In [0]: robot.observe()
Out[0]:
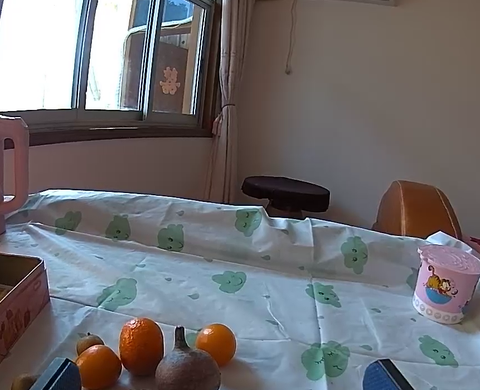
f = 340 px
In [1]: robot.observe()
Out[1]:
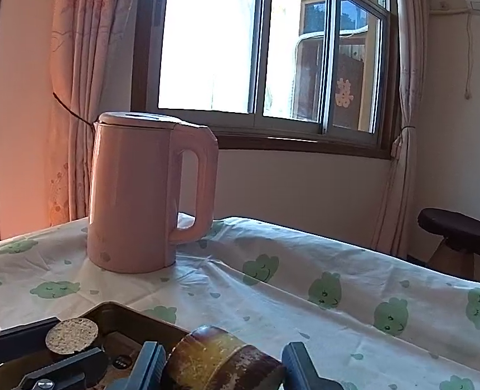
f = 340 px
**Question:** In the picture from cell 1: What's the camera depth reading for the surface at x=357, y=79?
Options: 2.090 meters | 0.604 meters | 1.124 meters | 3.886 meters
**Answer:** 2.090 meters

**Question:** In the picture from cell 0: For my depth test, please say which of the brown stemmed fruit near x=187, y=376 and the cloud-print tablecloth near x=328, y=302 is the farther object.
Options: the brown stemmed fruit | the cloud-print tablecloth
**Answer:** the cloud-print tablecloth

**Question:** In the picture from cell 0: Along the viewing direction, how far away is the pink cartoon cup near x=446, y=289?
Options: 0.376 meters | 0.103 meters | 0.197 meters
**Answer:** 0.376 meters

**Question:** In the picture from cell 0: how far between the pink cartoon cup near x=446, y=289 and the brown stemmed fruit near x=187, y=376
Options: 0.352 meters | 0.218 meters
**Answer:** 0.352 meters

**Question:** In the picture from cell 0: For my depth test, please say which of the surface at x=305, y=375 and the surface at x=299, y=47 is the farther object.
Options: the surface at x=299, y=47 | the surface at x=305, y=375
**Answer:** the surface at x=299, y=47

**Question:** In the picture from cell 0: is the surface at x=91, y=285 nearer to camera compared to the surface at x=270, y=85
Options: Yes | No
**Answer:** Yes

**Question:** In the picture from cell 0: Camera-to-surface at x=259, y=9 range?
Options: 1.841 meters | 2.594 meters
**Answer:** 2.594 meters

